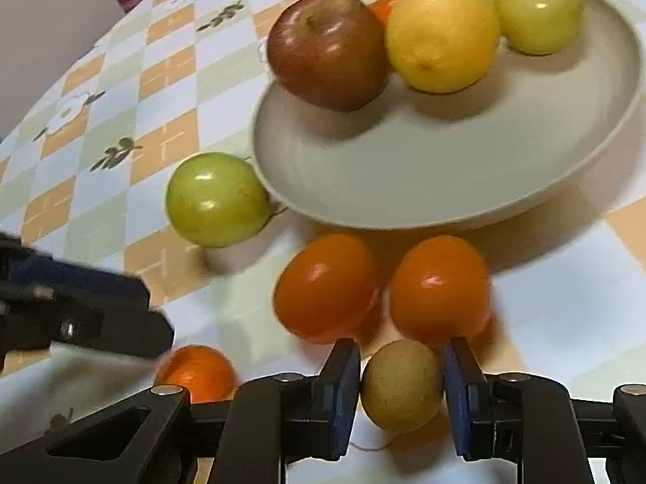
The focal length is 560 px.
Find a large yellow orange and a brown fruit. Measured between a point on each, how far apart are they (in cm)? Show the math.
Large yellow orange: pixel (442, 31), depth ≈ 24.4 cm
Brown fruit: pixel (325, 48), depth ≈ 26.2 cm
Difference across the image ≈ 5.6 cm
Depth difference = 26.2 - 24.4 = 1.8 cm
Straight-line distance = √(difference across the image² + depth difference²) = √(5.6² + 1.8²) = 5.9 cm
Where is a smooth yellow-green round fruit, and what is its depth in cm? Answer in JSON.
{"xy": [538, 4], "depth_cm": 25.7}
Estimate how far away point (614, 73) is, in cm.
24.9
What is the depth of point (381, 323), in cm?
21.4
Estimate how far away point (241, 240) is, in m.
0.257
